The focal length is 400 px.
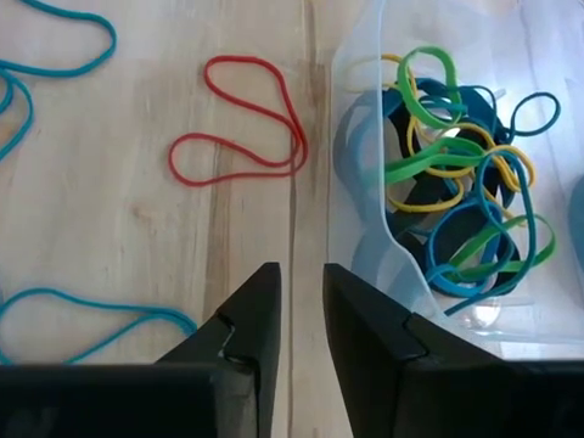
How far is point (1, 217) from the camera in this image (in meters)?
0.16

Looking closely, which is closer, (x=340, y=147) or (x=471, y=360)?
(x=471, y=360)

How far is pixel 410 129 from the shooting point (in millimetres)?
227

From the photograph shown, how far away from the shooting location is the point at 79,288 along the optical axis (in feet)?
0.54

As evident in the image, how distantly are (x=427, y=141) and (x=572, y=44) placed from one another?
0.27 metres

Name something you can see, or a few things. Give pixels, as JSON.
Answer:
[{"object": "red band", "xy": [299, 138]}]

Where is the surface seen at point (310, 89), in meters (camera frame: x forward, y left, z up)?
(0.243, -0.011, 0.079)

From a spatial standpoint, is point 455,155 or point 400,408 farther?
point 455,155

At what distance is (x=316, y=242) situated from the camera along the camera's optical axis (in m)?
0.22

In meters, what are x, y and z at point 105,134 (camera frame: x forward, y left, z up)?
(0.186, 0.090, 0.041)

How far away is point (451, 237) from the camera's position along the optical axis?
0.22m

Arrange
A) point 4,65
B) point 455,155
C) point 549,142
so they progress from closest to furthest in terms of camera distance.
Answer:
point 4,65 < point 455,155 < point 549,142

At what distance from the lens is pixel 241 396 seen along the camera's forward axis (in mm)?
34

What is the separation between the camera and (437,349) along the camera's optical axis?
64mm

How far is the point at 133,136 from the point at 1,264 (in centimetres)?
8.0

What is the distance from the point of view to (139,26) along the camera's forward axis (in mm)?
208

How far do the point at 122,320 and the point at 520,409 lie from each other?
0.16 meters

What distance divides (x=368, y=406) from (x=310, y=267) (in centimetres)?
13.5
